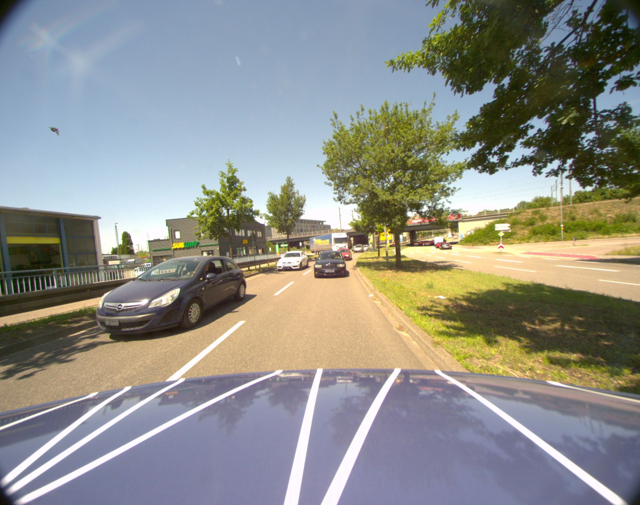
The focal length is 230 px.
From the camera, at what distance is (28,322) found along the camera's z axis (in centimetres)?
605

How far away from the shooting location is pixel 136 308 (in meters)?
4.04

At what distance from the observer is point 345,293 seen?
8262mm

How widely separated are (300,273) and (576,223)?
52.2m

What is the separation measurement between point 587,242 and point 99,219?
186 ft

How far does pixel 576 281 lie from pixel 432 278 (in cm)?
502

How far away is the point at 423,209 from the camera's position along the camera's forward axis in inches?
478

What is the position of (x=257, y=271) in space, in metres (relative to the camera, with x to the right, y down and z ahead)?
(-4.44, 1.33, 16.13)

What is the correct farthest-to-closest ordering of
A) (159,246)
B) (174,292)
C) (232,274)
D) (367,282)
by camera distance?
(159,246)
(367,282)
(232,274)
(174,292)

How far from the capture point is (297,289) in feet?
30.9

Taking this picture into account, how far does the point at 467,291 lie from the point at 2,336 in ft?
37.5

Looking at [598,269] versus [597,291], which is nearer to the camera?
[597,291]

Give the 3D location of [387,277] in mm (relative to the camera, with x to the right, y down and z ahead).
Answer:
(3157, 1194, 10846)

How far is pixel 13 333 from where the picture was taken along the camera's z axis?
4.91 metres

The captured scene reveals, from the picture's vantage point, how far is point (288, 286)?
416 inches

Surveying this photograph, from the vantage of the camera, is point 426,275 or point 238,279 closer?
point 238,279

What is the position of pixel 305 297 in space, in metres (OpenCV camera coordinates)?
(-0.53, 1.58, 8.02)

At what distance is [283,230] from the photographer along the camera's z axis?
25179 millimetres

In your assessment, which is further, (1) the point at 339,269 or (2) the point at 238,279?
(1) the point at 339,269

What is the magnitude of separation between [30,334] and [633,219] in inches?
2568

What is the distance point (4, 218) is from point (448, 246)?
2086 inches

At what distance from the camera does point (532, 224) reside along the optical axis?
147 feet

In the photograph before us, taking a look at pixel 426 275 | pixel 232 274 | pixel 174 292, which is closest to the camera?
pixel 174 292
